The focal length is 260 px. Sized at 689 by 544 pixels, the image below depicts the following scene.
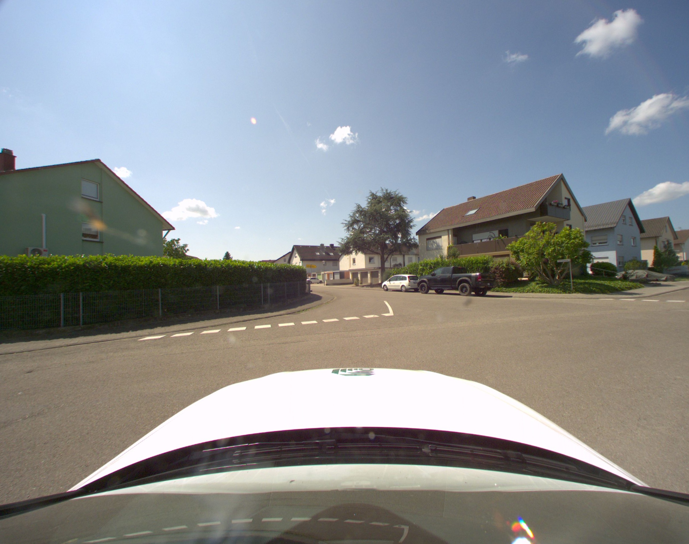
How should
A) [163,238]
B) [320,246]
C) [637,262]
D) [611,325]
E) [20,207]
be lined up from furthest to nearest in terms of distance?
[320,246] > [637,262] > [163,238] > [20,207] > [611,325]

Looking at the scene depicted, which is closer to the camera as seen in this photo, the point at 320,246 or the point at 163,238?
the point at 163,238

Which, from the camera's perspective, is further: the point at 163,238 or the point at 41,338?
the point at 163,238

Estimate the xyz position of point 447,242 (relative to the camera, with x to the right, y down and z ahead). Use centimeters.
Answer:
(1142, -316, 2995)

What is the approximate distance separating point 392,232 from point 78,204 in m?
28.2

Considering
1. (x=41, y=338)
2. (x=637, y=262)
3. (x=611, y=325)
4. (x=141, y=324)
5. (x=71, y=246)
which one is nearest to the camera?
(x=611, y=325)

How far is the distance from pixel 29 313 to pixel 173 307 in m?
3.77

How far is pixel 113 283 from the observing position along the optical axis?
9236mm

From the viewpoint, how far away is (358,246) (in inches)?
1435

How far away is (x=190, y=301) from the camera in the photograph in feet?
36.1

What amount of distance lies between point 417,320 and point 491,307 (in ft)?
14.3

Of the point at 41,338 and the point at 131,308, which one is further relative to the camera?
the point at 131,308

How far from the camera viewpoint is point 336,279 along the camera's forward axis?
2073 inches

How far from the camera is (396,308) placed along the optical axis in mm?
10937

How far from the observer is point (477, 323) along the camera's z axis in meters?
7.31

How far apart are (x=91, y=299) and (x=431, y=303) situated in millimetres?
13406

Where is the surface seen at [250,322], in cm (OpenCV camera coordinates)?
(-359, 187, 938)

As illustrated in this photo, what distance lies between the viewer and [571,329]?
19.5 feet

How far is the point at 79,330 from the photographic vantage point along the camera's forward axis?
837cm

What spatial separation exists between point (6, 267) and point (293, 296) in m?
11.9

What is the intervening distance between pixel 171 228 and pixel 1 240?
10172mm

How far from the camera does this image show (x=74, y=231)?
16.0 meters

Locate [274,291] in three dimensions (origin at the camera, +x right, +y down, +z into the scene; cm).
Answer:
(-431, 120, 1482)
